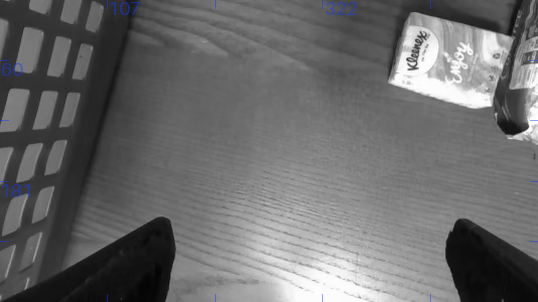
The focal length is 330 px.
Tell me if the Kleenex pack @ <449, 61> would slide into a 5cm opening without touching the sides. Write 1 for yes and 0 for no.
0

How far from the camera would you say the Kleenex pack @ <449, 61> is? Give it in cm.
23.0cm

